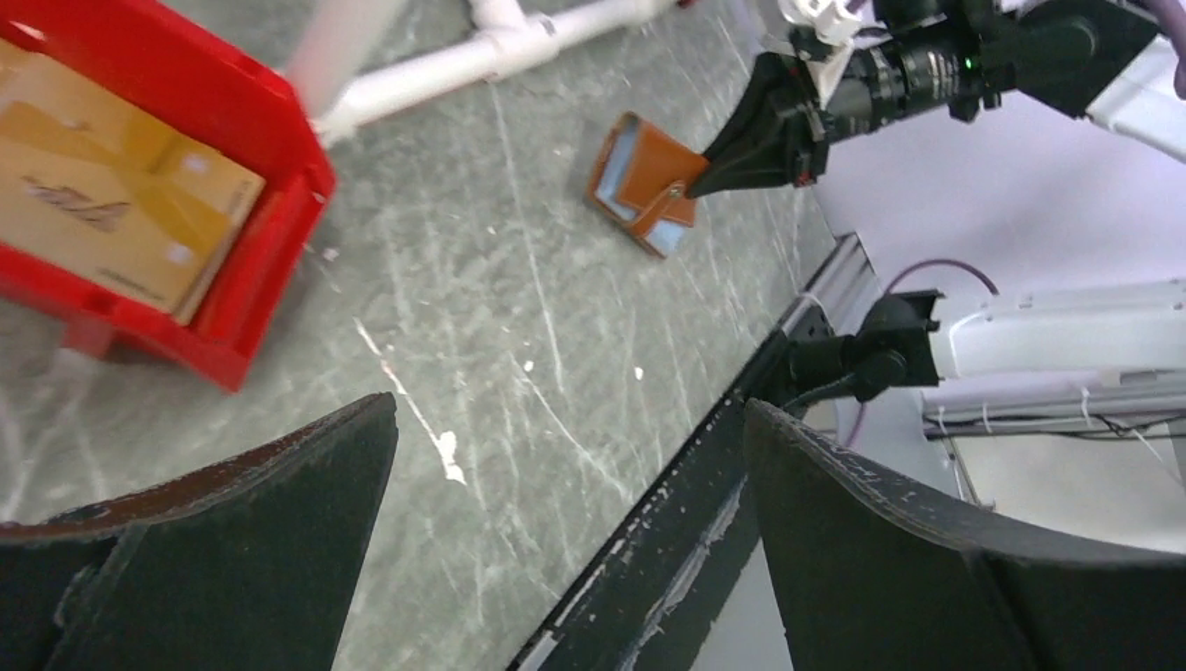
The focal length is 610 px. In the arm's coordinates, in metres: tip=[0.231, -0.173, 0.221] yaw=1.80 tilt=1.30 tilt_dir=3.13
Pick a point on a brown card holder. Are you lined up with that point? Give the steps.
Brown card holder: pixel (665, 164)
Spot straight below the gripper: (303, 472)
Gap right in the image: about 0.197 m
Gap up in the image: about 0.235 m
Image right, in the arm's axes = (cos(yaw), sin(yaw)) = (cos(1.80), sin(1.80)) = (-0.227, 0.974)
Image up, in the arm's axes = (-sin(yaw), cos(yaw)) = (-0.974, -0.227)
Move = gap right * image right + gap up * image up = 0.197 * (-0.227, 0.974) + 0.235 * (-0.974, -0.227) = (-0.274, 0.139) m
New position = tip + move = (0.231, -0.173) + (-0.274, 0.139) = (-0.043, -0.034) m
Distance to move = sqrt((-0.274)^2 + 0.139^2) = 0.307 m
Lined up (within 0.02 m)? 0.307 >= 0.02, so no
